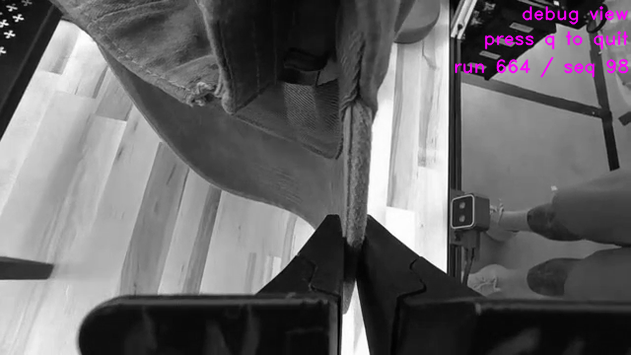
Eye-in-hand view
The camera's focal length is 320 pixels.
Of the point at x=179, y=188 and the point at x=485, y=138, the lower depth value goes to the point at x=179, y=188.
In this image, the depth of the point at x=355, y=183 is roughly 0.084 m.
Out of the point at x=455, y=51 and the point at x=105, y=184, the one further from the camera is the point at x=455, y=51.
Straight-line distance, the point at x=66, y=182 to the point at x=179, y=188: 0.125 m.
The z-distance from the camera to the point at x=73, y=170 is 0.372 m.
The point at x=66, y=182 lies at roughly 0.367 m from the camera.
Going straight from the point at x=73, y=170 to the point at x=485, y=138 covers 1.709 m.
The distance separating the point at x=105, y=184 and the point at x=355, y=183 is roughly 0.392 m.
